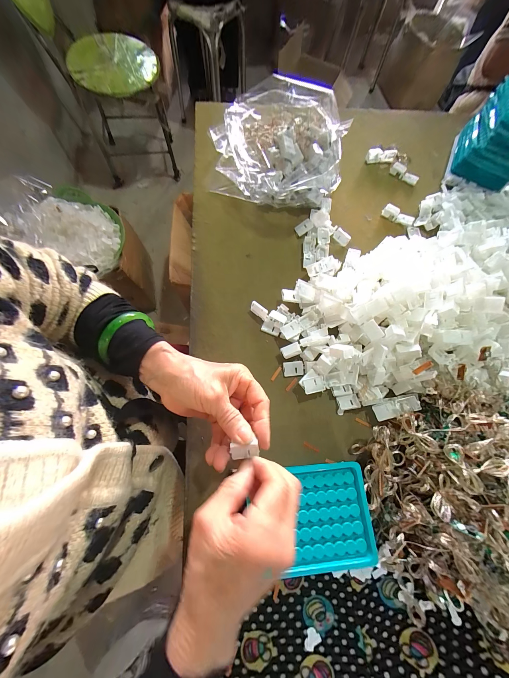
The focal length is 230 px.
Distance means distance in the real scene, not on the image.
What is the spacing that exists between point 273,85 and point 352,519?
0.647m

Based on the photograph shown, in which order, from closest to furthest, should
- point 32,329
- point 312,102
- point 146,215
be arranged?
point 32,329 < point 312,102 < point 146,215

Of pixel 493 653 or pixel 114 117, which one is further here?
pixel 114 117

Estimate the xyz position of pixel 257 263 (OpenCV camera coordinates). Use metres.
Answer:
(0.005, -0.122, 0.378)

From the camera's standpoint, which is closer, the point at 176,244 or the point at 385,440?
the point at 385,440

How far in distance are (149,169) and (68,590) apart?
5.037 ft

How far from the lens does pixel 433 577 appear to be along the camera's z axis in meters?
0.257

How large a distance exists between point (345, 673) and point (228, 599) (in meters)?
0.202

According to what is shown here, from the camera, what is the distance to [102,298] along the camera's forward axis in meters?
0.297

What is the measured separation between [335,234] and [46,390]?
424mm

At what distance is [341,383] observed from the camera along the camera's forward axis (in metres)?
0.309

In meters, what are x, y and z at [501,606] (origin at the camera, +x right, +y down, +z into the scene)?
(0.253, 0.274, 0.240)

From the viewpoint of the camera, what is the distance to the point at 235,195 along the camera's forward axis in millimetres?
402

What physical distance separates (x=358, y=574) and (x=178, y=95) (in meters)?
2.030

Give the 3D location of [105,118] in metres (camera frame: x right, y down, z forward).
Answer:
(-0.799, -1.183, 1.252)

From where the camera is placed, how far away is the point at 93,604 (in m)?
0.268

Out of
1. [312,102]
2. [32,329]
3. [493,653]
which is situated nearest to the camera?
[32,329]

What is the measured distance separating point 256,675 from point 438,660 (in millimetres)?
176

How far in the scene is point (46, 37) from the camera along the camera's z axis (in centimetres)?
84.3

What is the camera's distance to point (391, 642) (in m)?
0.238

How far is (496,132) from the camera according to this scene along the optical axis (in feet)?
1.270

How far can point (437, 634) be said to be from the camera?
0.785 feet

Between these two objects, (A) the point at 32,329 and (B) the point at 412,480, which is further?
(B) the point at 412,480
